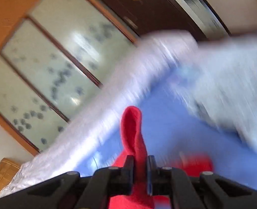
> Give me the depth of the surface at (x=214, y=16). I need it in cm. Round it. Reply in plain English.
The surface at (x=214, y=16) is at a depth of 179 cm.
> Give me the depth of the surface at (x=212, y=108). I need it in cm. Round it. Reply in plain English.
The surface at (x=212, y=108) is at a depth of 36 cm.
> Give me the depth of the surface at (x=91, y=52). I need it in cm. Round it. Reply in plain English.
The surface at (x=91, y=52) is at a depth of 220 cm.
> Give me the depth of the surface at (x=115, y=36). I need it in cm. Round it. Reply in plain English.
The surface at (x=115, y=36) is at a depth of 217 cm.
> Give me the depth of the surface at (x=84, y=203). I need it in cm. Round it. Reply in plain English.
The surface at (x=84, y=203) is at a depth of 6 cm.
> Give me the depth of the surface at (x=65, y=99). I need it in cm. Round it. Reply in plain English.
The surface at (x=65, y=99) is at a depth of 232 cm.
